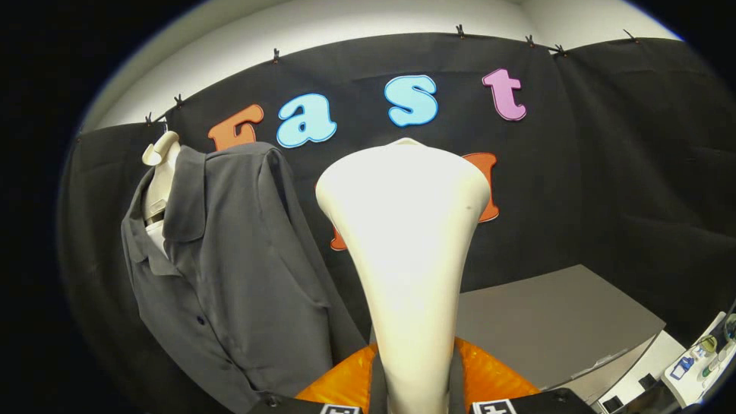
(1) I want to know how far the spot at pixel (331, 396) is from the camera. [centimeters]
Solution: 6.9 cm
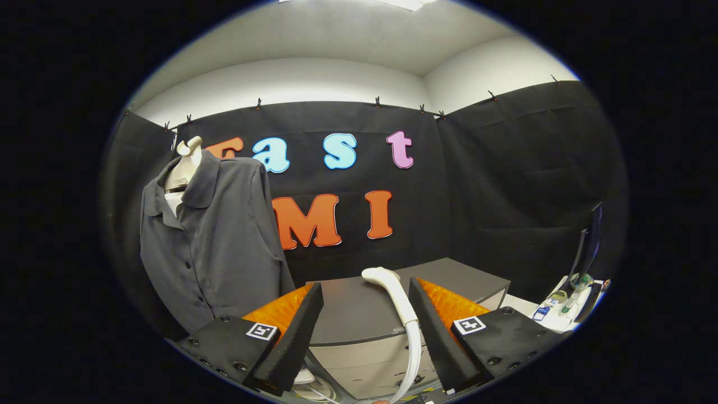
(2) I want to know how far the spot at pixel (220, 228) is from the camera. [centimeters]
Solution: 29.9 cm
